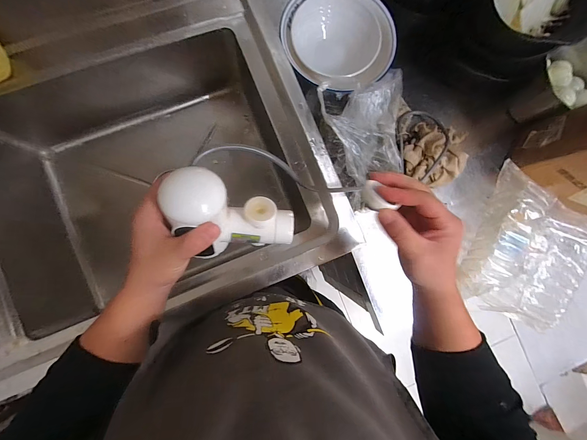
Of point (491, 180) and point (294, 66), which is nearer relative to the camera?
point (294, 66)

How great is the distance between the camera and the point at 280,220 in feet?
1.06

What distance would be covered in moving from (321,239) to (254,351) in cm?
25.0

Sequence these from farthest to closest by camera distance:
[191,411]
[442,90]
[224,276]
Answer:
1. [442,90]
2. [224,276]
3. [191,411]

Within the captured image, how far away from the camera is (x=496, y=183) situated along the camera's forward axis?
582 millimetres

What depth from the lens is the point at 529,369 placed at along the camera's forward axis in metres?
1.39

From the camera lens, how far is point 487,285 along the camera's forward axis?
0.49 metres

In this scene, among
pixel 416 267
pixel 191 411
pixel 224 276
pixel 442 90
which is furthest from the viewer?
pixel 442 90

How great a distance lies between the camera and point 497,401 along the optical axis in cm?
28.2

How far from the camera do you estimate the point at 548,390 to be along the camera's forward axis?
1.36 metres

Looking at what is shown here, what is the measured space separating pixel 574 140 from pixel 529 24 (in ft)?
0.68

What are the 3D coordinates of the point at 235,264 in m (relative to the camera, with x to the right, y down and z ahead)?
(-0.101, 0.077, 0.466)

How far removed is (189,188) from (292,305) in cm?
19.7

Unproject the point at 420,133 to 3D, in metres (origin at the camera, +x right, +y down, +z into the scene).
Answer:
(0.268, -0.182, 0.566)

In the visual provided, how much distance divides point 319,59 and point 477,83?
339mm

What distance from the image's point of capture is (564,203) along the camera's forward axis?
1.811 feet

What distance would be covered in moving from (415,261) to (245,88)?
0.58 metres

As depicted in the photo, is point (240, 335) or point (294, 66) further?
point (294, 66)

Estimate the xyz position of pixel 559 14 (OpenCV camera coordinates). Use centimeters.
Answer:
(43.7, -33.7, 44.1)

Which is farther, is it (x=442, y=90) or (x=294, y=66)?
(x=442, y=90)

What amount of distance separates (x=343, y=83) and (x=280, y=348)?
1.449 ft

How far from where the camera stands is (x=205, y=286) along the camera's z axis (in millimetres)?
459

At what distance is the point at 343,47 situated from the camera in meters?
0.54
